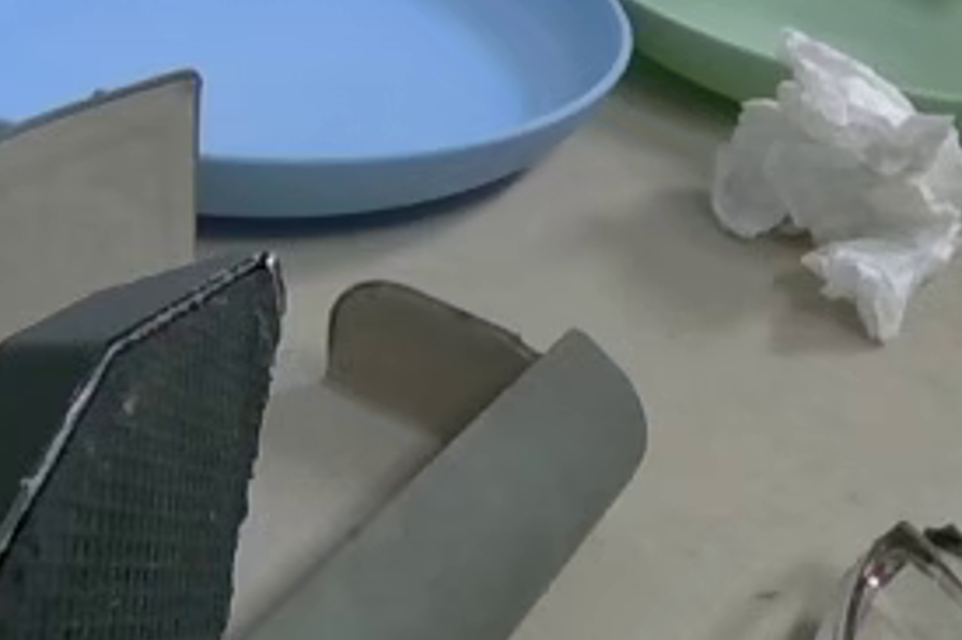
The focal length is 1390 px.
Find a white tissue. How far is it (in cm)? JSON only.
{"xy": [837, 162], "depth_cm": 31.6}
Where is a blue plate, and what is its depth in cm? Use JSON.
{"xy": [397, 47], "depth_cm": 36.7}
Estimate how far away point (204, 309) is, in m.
0.087
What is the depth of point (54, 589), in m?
0.066
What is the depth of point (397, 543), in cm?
18.0
